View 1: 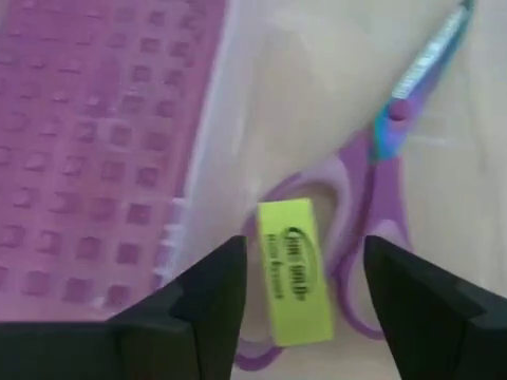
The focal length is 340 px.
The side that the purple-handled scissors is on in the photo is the right.
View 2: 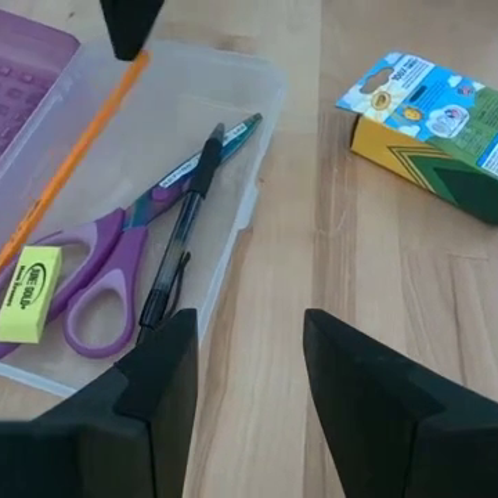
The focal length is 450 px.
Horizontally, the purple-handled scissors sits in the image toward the left.
